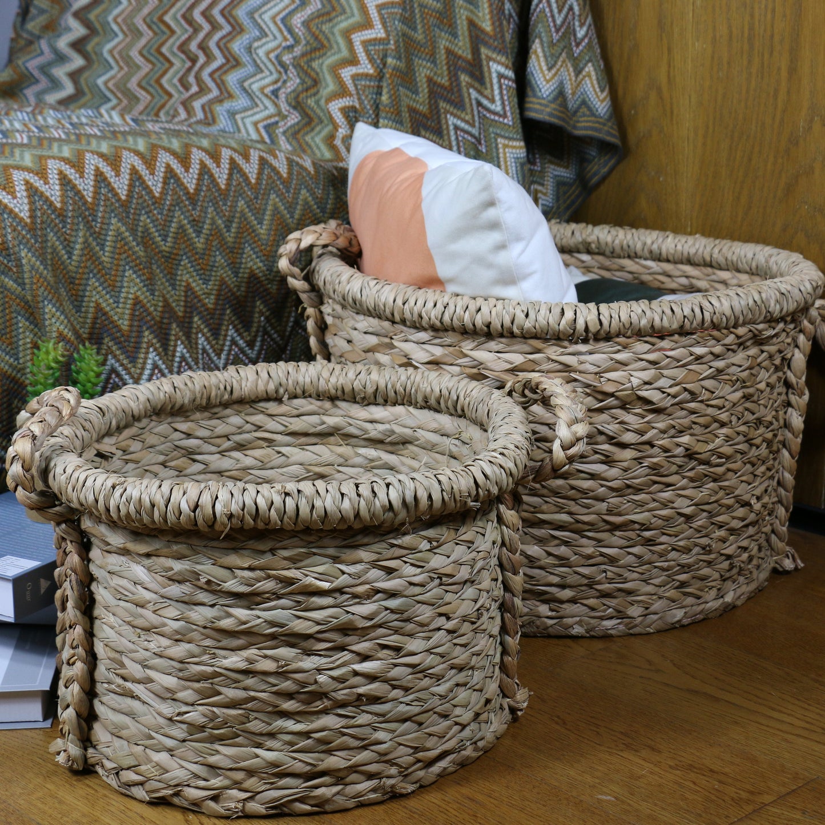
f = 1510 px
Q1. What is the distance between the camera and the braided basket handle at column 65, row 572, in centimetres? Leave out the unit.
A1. 113.1

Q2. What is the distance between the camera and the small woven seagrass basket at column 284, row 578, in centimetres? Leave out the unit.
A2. 105.9

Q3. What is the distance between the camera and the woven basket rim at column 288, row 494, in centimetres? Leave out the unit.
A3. 103.6

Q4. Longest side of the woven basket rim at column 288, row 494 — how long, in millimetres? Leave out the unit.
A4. 355

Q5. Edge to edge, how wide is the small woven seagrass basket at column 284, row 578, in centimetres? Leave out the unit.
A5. 33.9

